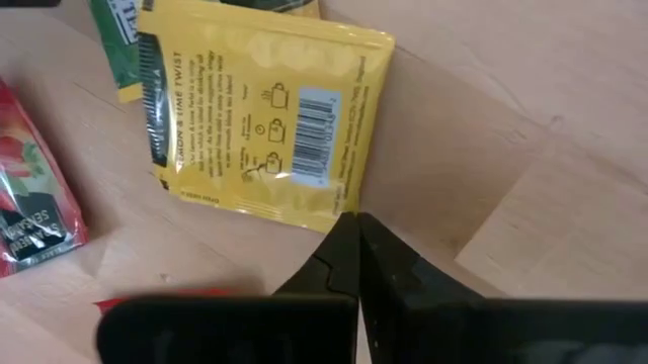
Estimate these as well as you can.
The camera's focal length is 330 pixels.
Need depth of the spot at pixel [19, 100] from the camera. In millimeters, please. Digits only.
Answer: 127
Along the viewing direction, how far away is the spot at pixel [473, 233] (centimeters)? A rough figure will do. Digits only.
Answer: 10
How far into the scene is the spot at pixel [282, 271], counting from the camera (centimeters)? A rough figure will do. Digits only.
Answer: 12
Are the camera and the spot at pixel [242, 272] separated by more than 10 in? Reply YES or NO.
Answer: NO.
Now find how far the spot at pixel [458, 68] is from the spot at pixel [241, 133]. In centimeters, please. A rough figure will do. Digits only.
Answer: 7
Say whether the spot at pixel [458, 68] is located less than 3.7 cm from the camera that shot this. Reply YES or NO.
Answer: NO.
